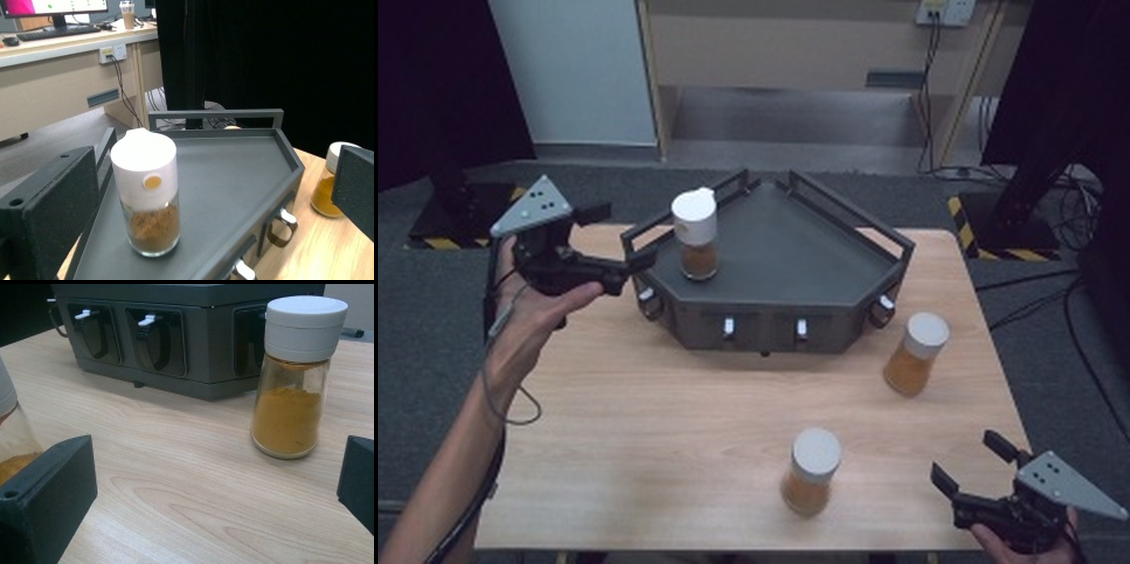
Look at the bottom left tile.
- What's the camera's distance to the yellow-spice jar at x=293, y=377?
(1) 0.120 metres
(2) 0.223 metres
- (2)
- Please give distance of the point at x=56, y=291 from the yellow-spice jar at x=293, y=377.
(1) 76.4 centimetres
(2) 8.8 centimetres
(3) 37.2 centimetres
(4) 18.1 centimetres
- (3)
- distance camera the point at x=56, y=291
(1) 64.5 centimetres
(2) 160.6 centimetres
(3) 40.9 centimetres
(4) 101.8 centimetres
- (3)
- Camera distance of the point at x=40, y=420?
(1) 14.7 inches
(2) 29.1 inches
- (1)
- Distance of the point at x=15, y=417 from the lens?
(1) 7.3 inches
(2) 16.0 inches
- (1)
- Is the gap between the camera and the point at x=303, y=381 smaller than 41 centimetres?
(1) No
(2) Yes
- (2)
